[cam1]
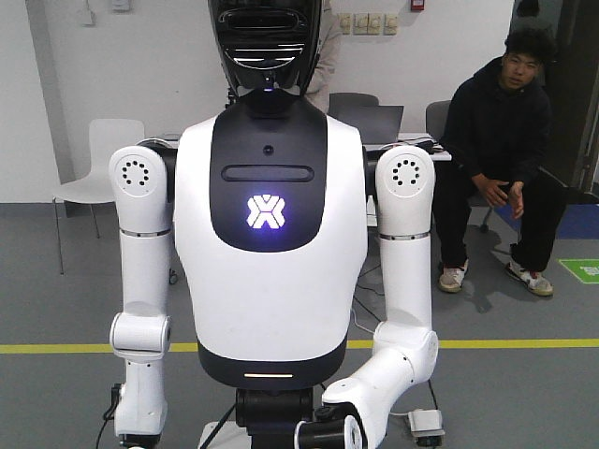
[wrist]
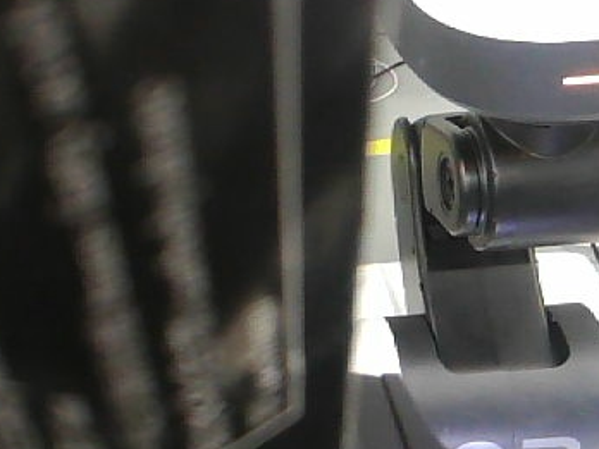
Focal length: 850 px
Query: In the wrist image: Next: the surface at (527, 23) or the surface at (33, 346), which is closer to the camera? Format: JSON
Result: {"result": "surface at (33, 346)"}
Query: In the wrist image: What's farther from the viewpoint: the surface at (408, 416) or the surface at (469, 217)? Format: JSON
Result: {"result": "surface at (469, 217)"}
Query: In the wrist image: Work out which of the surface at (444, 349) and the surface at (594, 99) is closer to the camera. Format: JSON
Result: {"result": "surface at (594, 99)"}
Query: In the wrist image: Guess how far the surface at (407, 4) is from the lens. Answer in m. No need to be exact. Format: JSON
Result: {"result_m": 0.57}
